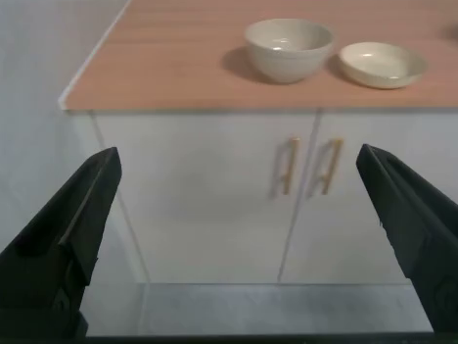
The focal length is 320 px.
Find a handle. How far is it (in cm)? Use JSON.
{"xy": [328, 176], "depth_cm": 64.1}
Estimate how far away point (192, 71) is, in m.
0.56
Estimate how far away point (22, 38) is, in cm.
39.8
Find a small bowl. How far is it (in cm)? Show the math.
Location: (289, 58)
Opposite edges: (249, 50), (330, 50)
Size in pixels = 330 - 249 = 81 px
Actual size: about 12.3 cm
Depth = focal length * actual size / size in pixels = 320 * 12.3 / 81 = 48.6 cm
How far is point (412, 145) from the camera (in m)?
0.59
